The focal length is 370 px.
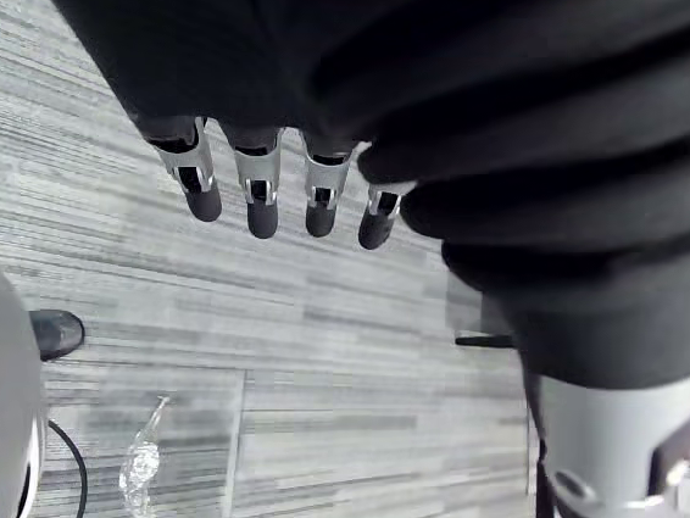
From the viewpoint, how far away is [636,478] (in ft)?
0.33

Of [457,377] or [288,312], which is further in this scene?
[457,377]

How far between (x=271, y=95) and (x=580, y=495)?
14.3 cm

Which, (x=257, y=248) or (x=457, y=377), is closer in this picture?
(x=257, y=248)

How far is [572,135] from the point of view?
5.1 centimetres

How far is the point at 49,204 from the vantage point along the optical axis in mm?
539

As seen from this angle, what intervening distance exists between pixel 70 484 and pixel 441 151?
2.219 feet

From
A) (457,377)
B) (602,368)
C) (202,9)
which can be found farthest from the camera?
(457,377)

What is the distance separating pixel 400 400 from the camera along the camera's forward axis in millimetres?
865

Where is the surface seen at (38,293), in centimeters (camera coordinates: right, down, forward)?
(-43.5, 4.9, 51.1)

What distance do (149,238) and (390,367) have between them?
0.58m

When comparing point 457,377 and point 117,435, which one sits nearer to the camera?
point 117,435

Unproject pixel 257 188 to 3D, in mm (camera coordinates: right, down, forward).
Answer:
(-38, -30, 159)

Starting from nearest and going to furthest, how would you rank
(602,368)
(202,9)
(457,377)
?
1. (202,9)
2. (602,368)
3. (457,377)

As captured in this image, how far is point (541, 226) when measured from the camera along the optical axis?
2.47 inches

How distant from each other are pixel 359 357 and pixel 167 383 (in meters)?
0.40

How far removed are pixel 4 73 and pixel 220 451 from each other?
666mm

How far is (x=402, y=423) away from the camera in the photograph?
85.6 centimetres

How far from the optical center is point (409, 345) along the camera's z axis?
90.9 cm

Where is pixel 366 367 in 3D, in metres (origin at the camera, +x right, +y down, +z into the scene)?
(0.047, 0.249, 0.822)

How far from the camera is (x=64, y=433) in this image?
1.629 feet

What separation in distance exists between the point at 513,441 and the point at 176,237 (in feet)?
3.63

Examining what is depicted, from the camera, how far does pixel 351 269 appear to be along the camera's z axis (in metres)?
0.84
